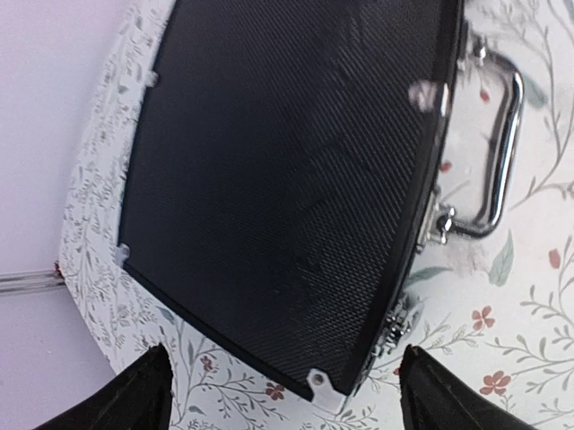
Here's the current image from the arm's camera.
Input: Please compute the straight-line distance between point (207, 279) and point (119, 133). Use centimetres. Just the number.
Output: 27.0
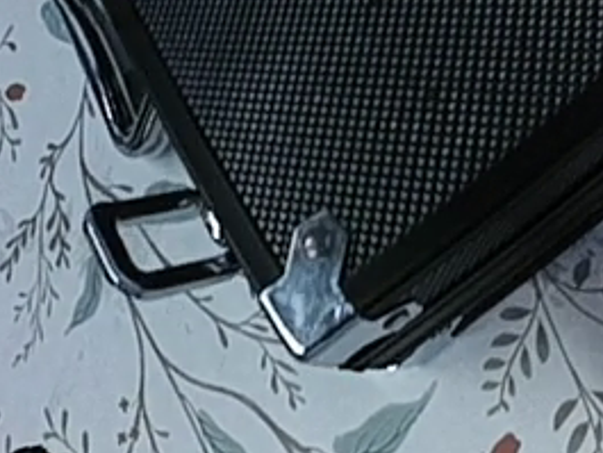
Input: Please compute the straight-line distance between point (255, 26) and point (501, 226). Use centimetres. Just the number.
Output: 6.7
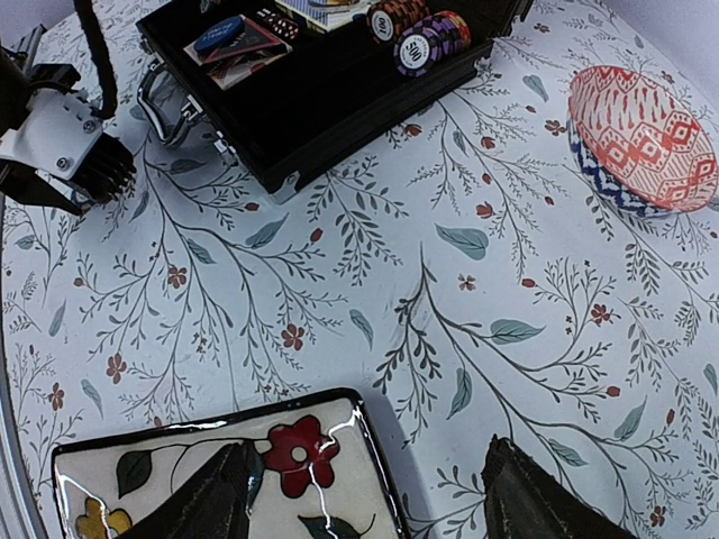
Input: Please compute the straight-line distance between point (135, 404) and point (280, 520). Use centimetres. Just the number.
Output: 11.3
